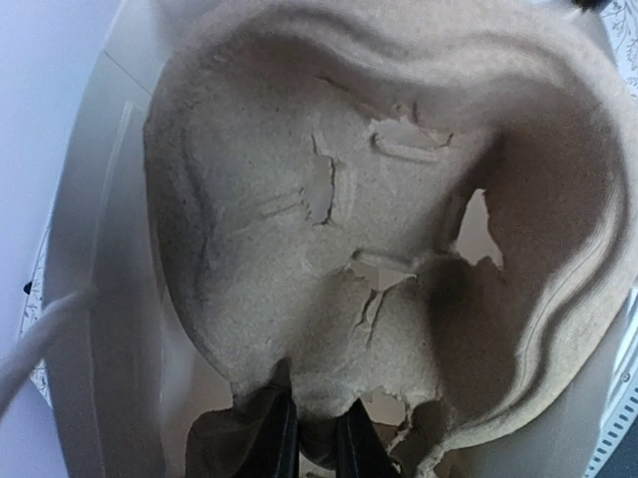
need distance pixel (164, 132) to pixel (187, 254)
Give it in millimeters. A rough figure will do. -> Approximately 31 mm
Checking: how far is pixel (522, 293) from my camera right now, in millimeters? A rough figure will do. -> Approximately 66 mm
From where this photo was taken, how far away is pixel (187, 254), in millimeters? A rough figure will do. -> Approximately 82 mm
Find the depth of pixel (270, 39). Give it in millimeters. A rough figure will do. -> Approximately 61 mm
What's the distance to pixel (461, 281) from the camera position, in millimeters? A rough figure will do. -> Approximately 91 mm
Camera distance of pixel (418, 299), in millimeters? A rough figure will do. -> Approximately 99 mm
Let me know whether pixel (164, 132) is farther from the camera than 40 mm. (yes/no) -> Yes
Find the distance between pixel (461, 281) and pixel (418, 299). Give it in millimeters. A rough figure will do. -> Approximately 15 mm
